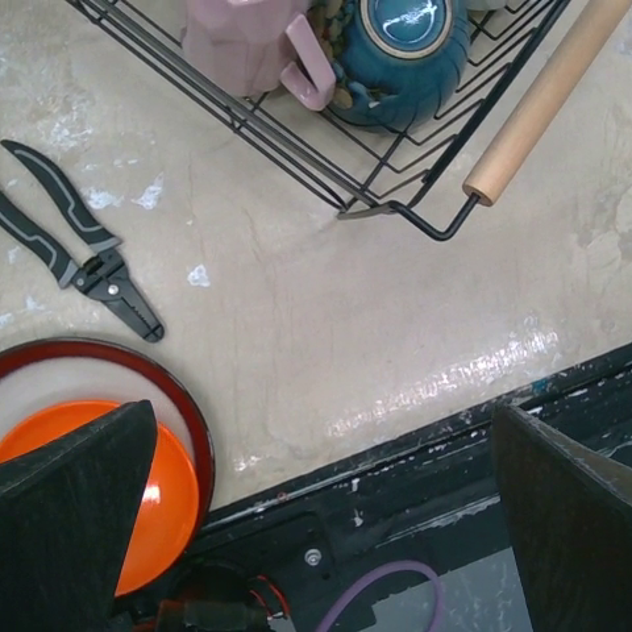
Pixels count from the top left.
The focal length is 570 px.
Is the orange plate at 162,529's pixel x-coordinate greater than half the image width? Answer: no
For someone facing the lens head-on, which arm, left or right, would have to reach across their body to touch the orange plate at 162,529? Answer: left
